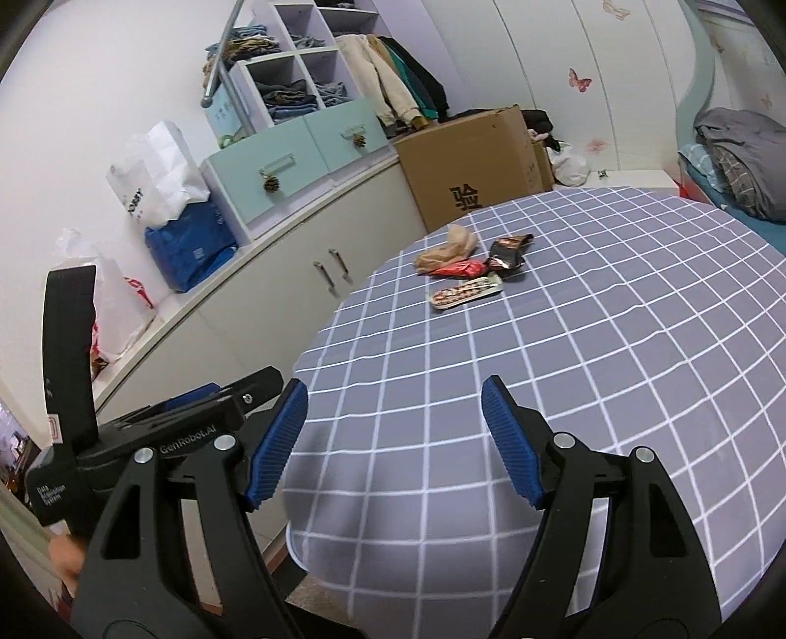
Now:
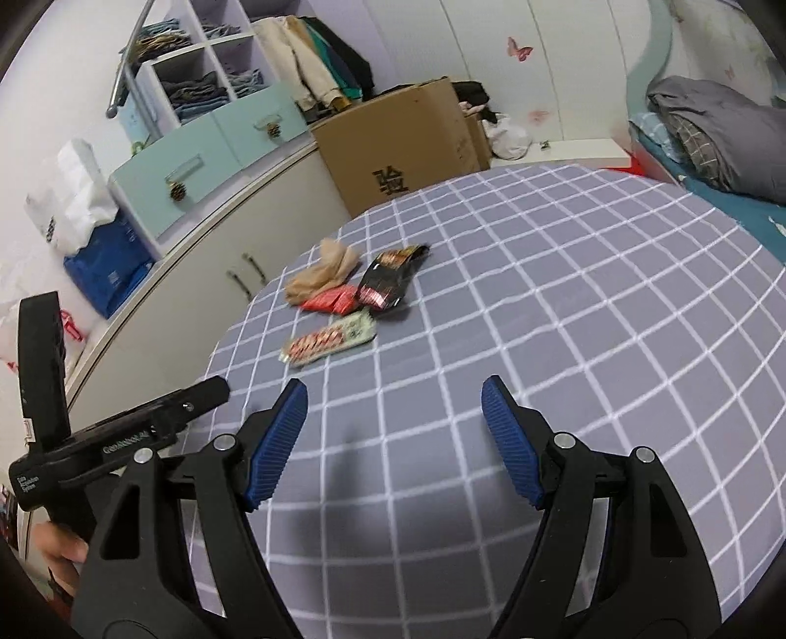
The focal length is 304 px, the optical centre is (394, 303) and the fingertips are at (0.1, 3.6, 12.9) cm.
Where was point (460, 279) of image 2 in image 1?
[559, 258]
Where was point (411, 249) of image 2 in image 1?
[520, 237]
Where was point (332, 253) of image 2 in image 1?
[461, 235]
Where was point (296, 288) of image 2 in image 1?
[430, 258]
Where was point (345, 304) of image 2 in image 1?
[475, 270]
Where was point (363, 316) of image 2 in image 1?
[493, 276]
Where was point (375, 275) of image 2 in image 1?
[497, 251]
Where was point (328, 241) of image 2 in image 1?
[456, 226]
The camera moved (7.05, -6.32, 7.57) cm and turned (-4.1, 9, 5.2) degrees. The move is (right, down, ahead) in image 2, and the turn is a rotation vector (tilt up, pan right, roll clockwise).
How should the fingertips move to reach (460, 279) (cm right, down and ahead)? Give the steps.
In image 1: (559, 258)
Lens distortion: too large to triangulate
Depth ~ 22.5 cm
Right of the camera = (x - centre x) * depth / focal length = (460 - 394) * 22.5 / 304 = 4.9 cm
Down from the camera = (y - centre y) * depth / focal length = (279 - 303) * 22.5 / 304 = -1.8 cm
Offset = (right, down, depth) - fingertips = (4.9, -1.8, 22.5) - (0.1, 3.6, 12.9) = (4.8, -5.4, 9.6) cm
Would the fingertips close on that exact spot? no
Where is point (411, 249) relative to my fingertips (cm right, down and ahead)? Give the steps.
In image 1: (520, 237)
Lens distortion: too large to triangulate
Depth ~ 25.5 cm
Right of the camera = (x - centre x) * depth / focal length = (411 - 394) * 25.5 / 304 = 1.4 cm
Down from the camera = (y - centre y) * depth / focal length = (249 - 303) * 25.5 / 304 = -4.5 cm
Offset = (right, down, depth) - fingertips = (1.4, -4.5, 25.5) - (0.1, 3.6, 12.9) = (1.3, -8.1, 12.6) cm
Would the fingertips close on that exact spot? no
